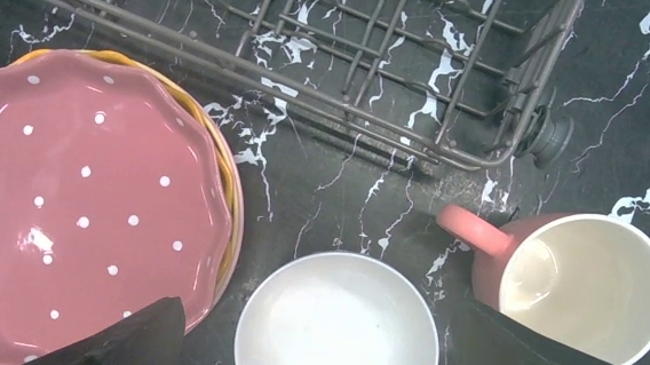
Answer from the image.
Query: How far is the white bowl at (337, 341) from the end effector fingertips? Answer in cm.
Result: 14.5cm, roughly.
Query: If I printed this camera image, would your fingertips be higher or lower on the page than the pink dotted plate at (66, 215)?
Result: The fingertips are lower in the camera image.
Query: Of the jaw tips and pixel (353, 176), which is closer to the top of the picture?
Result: Pixel (353, 176) is closer to the top edge than the jaw tips.
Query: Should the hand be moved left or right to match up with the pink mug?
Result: Right, judging by the image.
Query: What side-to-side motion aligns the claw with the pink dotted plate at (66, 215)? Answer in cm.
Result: Maybe 15.3cm left.
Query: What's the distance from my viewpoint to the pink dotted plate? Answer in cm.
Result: Roughly 30.3cm from the viewpoint.
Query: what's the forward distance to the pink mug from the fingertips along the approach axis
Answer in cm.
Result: About 11.0cm along the axis.
